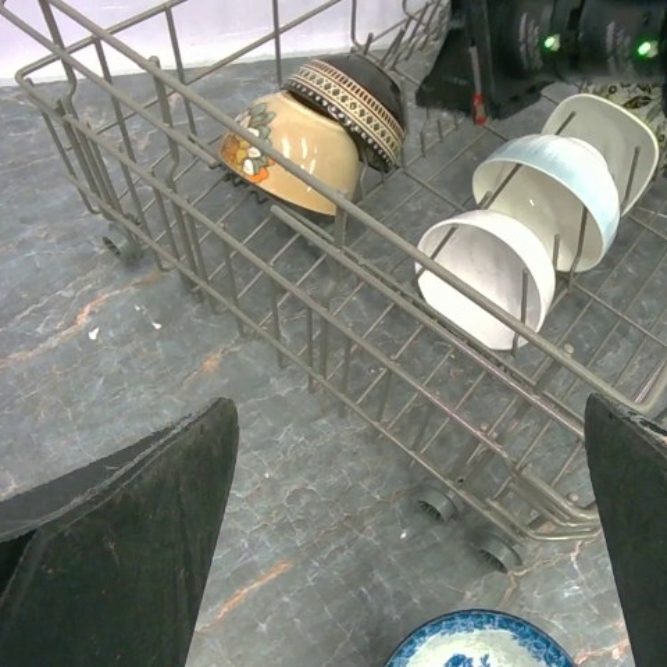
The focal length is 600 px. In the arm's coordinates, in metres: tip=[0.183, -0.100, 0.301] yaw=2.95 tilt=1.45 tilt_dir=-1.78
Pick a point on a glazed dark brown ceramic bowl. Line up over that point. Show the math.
Glazed dark brown ceramic bowl: at (339, 84)
Where the gripper would land: (362, 600)
Offset right in the picture ≈ -0.038 m
Offset up in the picture ≈ 0.345 m
Picture right, in the arm's axes = (cos(yaw), sin(yaw)) = (cos(2.95), sin(2.95)) = (-0.982, 0.190)
Picture up, in the arm's axes = (-sin(yaw), cos(yaw)) = (-0.190, -0.982)
Move = offset right · picture right + offset up · picture up = -0.038 · (-0.982, 0.190) + 0.345 · (-0.190, -0.982) = (-0.028, -0.346) m
Target = tip + move = (0.183, -0.100) + (-0.028, -0.346) = (0.155, -0.446) m
Length of the move = √((-0.028)² + (-0.346)²) = 0.347 m
Lined up before the move (within 0.02 m)? 0.347 ≥ 0.02, so no
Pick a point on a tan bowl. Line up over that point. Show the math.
Tan bowl: at (310, 139)
Where the gripper would land: (362, 600)
Offset right in the picture ≈ -0.056 m
Offset up in the picture ≈ 0.293 m
Picture right, in the arm's axes = (cos(yaw), sin(yaw)) = (cos(2.95), sin(2.95)) = (-0.982, 0.190)
Picture up, in the arm's axes = (-sin(yaw), cos(yaw)) = (-0.190, -0.982)
Move = offset right · picture right + offset up · picture up = -0.056 · (-0.982, 0.190) + 0.293 · (-0.190, -0.982) = (-0.001, -0.298) m
Target = tip + move = (0.183, -0.100) + (-0.001, -0.298) = (0.182, -0.398) m
Length of the move = √((-0.001)² + (-0.298)²) = 0.298 m
Lined up before the move (within 0.02 m)? 0.298 ≥ 0.02, so no
